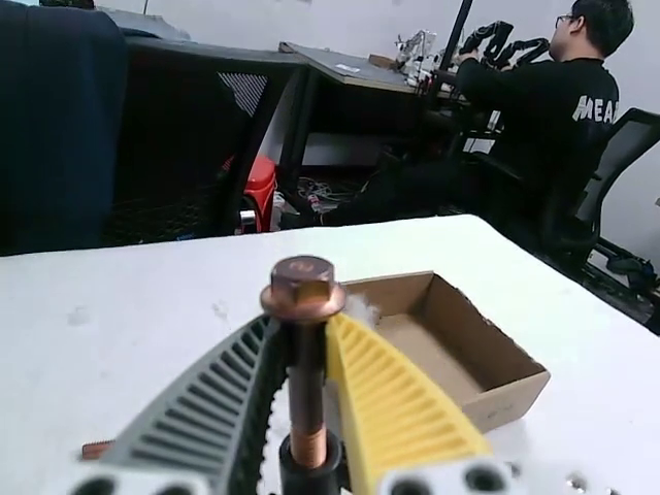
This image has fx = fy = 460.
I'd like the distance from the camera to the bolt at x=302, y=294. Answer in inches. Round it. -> 4in.
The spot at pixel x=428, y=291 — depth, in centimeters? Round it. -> I'd estimate 46cm.
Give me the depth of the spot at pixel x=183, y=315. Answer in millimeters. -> 404mm from the camera.
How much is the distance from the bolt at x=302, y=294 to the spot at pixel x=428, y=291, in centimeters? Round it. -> I get 37cm.
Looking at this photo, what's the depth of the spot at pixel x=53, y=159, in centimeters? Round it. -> The spot at pixel x=53, y=159 sits about 42cm away.
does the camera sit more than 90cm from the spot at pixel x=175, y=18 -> yes
